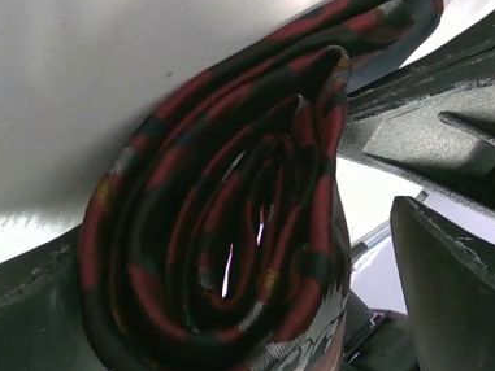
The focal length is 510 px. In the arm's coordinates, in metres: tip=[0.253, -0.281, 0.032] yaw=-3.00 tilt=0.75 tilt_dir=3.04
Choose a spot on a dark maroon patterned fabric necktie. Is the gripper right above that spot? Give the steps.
Dark maroon patterned fabric necktie: at (216, 245)
Where the gripper would land: (210, 151)
Error right in the picture ≈ -0.022 m
Error up in the picture ≈ 0.027 m (measured parallel to the ground, though from here the point appears below the landing spot)
Picture right, in the arm's axes = (cos(yaw), sin(yaw)) = (cos(-3.00), sin(-3.00)) = (-0.990, -0.141)
Picture up, in the arm's axes = (-sin(yaw), cos(yaw)) = (0.141, -0.990)
Move = error right · picture right + error up · picture up = -0.022 · (-0.990, -0.141) + 0.027 · (0.141, -0.990) = (0.026, -0.024) m
Goal = tip + move = (0.253, -0.281) + (0.026, -0.024) = (0.279, -0.305) m
Distance to move = √(0.026² + (-0.024)²) = 0.035 m
Lined up (within 0.02 m)? 0.035 ≥ 0.02, so no
